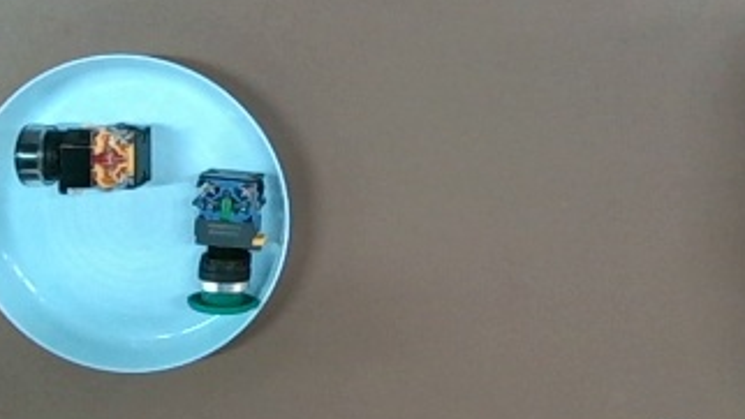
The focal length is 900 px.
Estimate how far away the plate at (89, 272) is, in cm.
52.3
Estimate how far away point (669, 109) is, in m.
0.52
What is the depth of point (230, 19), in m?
0.51
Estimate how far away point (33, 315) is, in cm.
52.2
